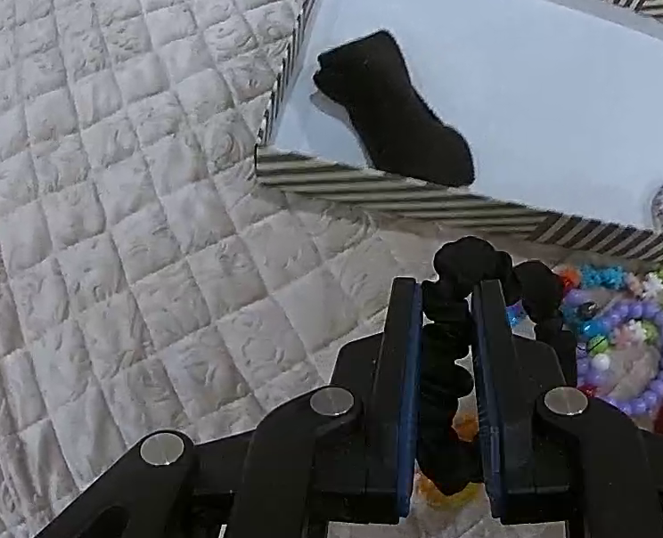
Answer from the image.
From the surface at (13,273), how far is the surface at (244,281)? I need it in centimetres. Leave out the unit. 11.9
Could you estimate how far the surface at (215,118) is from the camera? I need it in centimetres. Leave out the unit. 29.6
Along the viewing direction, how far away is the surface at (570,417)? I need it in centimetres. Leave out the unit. 7.3
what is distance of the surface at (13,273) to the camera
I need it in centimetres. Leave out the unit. 24.2
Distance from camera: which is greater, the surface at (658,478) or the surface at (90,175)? surface at (90,175)
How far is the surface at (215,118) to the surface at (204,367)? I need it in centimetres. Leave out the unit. 13.9
